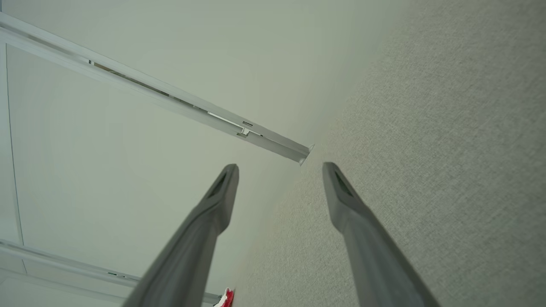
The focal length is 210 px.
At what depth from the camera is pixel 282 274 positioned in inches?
13.29

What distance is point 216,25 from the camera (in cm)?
58.9

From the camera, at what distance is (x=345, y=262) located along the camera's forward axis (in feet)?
0.748

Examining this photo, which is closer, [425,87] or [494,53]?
[494,53]

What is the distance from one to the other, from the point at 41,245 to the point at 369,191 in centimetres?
154.3

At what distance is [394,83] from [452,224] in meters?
0.193

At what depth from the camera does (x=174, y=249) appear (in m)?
0.064

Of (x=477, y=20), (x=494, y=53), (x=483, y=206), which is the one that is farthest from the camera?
(x=477, y=20)

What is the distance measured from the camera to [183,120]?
28.71 inches

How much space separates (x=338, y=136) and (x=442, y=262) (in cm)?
23.7

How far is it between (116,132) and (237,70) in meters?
0.495

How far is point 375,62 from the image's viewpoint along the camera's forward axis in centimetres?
35.8

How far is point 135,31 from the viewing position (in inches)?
23.12

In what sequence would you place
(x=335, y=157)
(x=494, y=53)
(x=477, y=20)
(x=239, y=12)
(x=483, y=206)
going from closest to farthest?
(x=483, y=206)
(x=494, y=53)
(x=477, y=20)
(x=335, y=157)
(x=239, y=12)

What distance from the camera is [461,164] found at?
6.36 inches

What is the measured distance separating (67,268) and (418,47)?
5.243 ft

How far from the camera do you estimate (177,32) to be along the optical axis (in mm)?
594

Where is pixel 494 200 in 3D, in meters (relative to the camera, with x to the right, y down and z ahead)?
(0.148, 0.032, 0.134)

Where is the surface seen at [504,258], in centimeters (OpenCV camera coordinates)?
(14.1, 6.4, 11.9)

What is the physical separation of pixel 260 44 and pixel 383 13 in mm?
365

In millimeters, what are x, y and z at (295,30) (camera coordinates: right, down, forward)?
(66, -356, 601)

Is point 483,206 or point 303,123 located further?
point 303,123

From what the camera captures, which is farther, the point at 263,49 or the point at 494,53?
the point at 263,49
